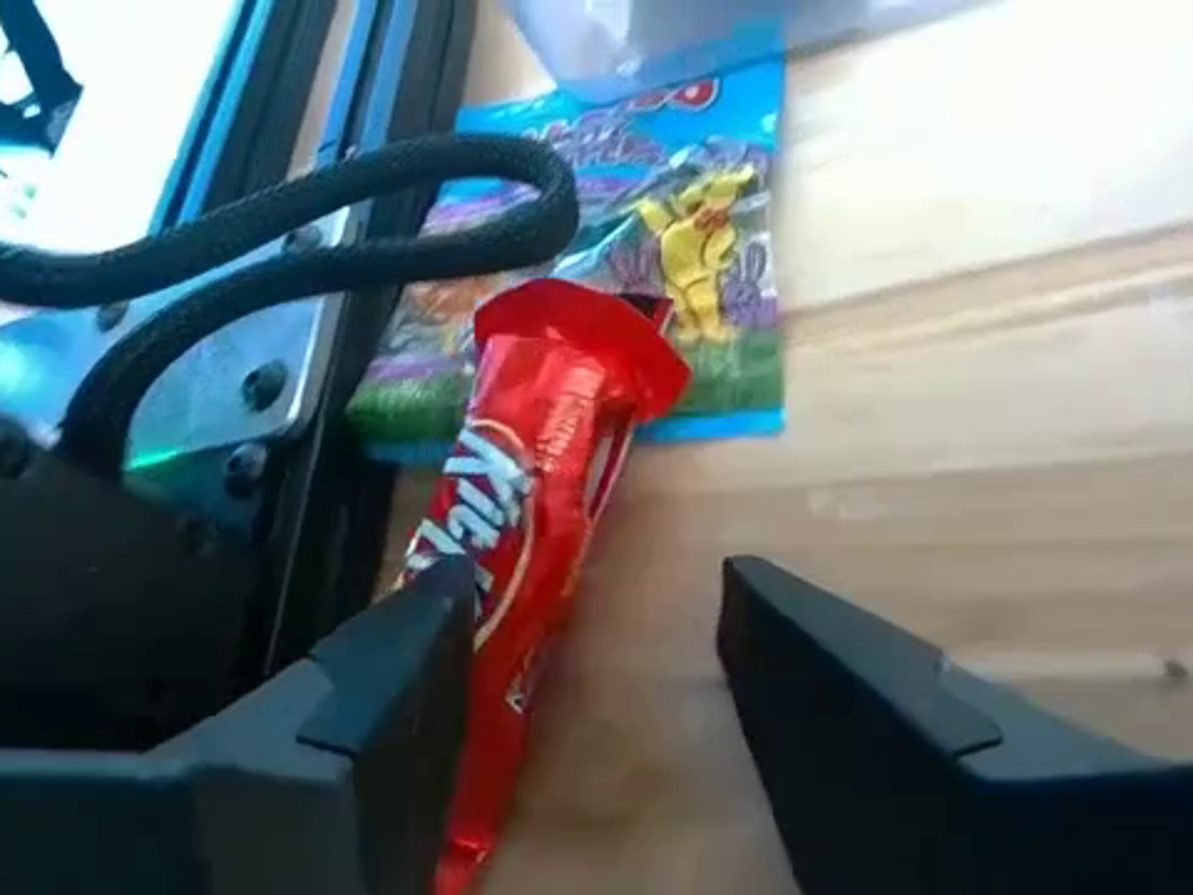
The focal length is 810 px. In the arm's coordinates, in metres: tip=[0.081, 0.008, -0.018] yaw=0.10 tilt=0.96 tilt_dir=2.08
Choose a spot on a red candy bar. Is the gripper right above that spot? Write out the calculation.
Red candy bar: pixel (533, 538)
Going straight down, the gripper lands at: (614, 595)
Offset right in the picture ≈ -0.005 m
Offset up in the picture ≈ 0.004 m
Picture right, in the arm's axes = (cos(yaw), sin(yaw)) = (cos(0.10), sin(0.10)) = (0.995, 0.100)
Picture up, in the arm's axes = (-sin(yaw), cos(yaw)) = (-0.100, 0.995)
Move = offset right × picture right + offset up × picture up = -0.005 × (0.995, 0.100) + 0.004 × (-0.100, 0.995) = (-0.005, 0.003) m
Goal = tip + move = (0.081, 0.008) + (-0.005, 0.003) = (0.076, 0.011) m
Length of the move = √((-0.005)² + 0.003²) = 0.006 m
Lined up (within 0.02 m)? 0.006 < 0.02, so yes
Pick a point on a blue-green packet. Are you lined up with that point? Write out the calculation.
Blue-green packet: pixel (697, 212)
Going straight down, the gripper lands at: (614, 595)
Offset right in the picture ≈ 0.018 m
Offset up in the picture ≈ 0.060 m
Picture right, in the arm's axes = (cos(yaw), sin(yaw)) = (cos(0.10), sin(0.10)) = (0.995, 0.100)
Picture up, in the arm's axes = (-sin(yaw), cos(yaw)) = (-0.100, 0.995)
Move = offset right × picture right + offset up × picture up = 0.018 × (0.995, 0.100) + 0.060 × (-0.100, 0.995) = (0.012, 0.061) m
Goal = tip + move = (0.081, 0.008) + (0.012, 0.061) = (0.093, 0.069) m
Length of the move = √(0.012² + 0.061²) = 0.062 m
Lined up (within 0.02 m)? 0.062 ≥ 0.02, so no
